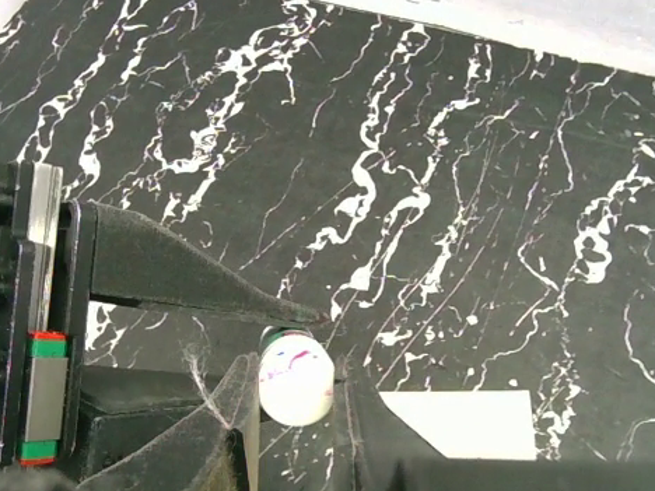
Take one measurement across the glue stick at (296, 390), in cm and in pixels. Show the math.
True size ≈ 2.3 cm
Edges: (296, 330), (296, 425)
Apparent size = 425 - 330 = 95 px
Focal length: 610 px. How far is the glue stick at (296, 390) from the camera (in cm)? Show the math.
Distance = focal length × true size / apparent size = 610 × 2.3 / 95 = 14.8 cm
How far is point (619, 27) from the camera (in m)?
0.477
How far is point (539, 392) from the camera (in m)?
0.375
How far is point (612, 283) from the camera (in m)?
0.403
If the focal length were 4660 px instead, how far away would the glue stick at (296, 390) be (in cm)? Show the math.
Distance = focal length × true size / apparent size = 4660 × 2.3 / 95 = 112.8 cm
